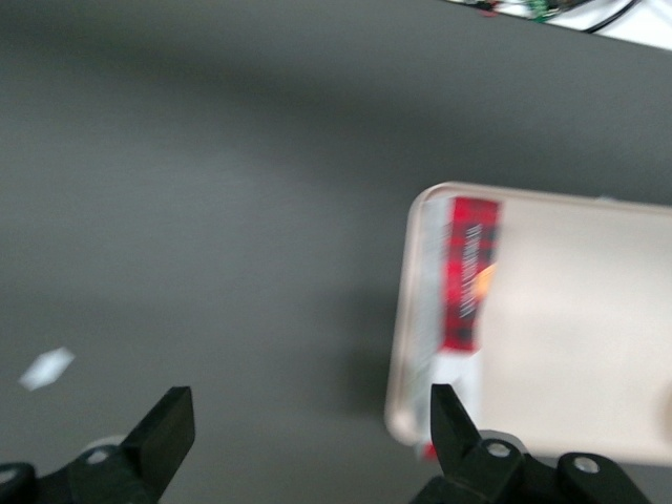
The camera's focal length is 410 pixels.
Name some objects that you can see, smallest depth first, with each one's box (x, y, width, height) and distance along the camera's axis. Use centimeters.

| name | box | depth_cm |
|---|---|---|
| red plaid snack wrapper | [418, 197, 82, 261] | 31.3 |
| small white piece | [19, 348, 56, 43] | 41.7 |
| beige plastic tray | [386, 184, 286, 281] | 42.7 |

